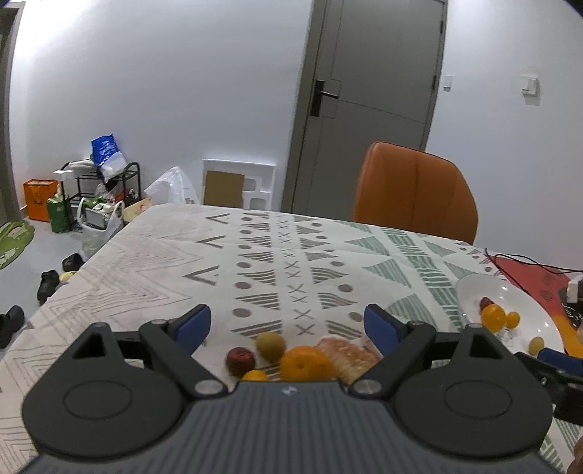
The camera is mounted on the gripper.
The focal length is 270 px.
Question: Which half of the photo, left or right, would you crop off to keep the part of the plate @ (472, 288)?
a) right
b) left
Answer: b

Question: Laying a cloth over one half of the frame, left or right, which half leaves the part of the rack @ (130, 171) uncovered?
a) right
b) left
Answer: a

